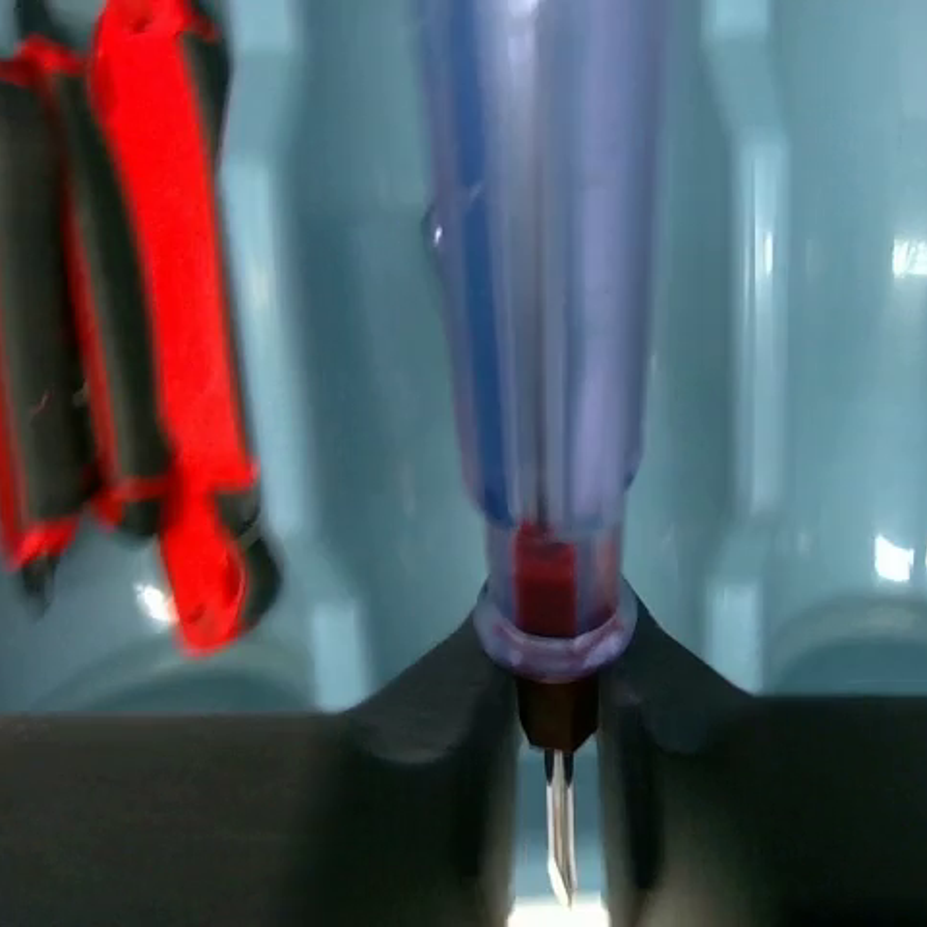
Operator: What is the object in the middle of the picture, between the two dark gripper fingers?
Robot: A screwdriver with a translucent bluish handle
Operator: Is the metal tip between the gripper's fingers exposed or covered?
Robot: The metal tip is exposed.
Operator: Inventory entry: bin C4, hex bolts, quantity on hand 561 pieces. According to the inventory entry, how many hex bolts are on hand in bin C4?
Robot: There are 561 pieces on hand.
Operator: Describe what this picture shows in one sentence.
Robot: Two dark gripper fingers hold a screwdriver with a translucent bluish handle over a blue-grey molded surface, with red-and-black objects at the left.
Operator: Align with the red-and-black tools at pixel 120,329: left or right? Reply in plain English.
Robot: To grasp the red-and-black tools at pixel 120,329, the jaws have to slide left.
Operator: Estimate the distance from the fingertips to the blue-handled screwdriver at pixel 545,290. Reply in plain English.
Robot: The straight-line distance between the gripper tips and the blue-handled screwdriver at pixel 545,290 is 8.8 cm.
